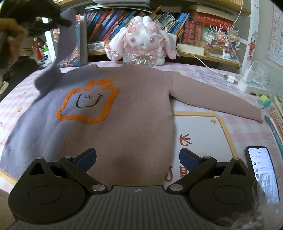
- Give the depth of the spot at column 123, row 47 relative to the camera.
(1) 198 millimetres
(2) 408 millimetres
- (2) 408 millimetres
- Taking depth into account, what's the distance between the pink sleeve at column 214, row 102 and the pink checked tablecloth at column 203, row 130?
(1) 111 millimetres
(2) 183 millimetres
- (1) 111 millimetres
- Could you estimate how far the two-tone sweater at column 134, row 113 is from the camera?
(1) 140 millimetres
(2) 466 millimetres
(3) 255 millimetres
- (3) 255 millimetres
